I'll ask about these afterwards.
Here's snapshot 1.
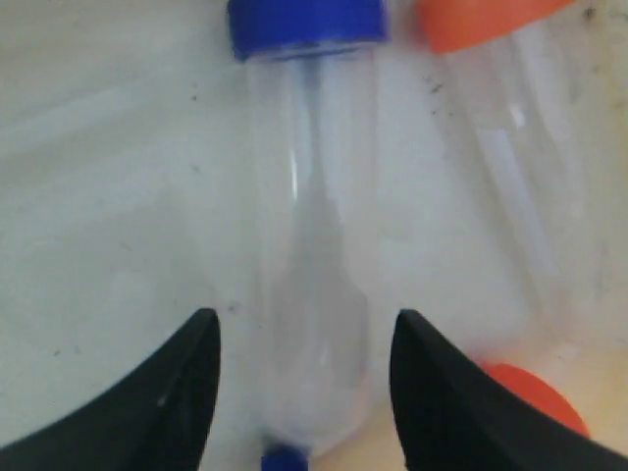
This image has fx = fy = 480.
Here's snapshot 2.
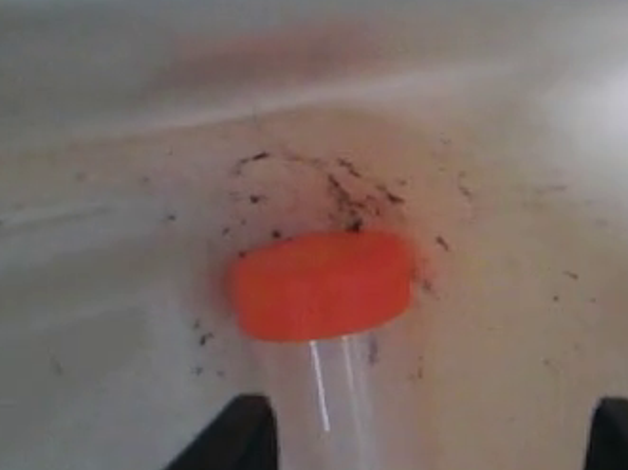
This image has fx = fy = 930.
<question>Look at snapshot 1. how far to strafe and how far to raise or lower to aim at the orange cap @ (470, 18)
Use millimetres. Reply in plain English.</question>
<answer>36 mm to the right and 75 mm up in the end effector's frame.</answer>
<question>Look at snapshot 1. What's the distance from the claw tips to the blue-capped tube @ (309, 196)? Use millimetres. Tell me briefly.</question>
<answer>Around 37 mm, I'd say.</answer>
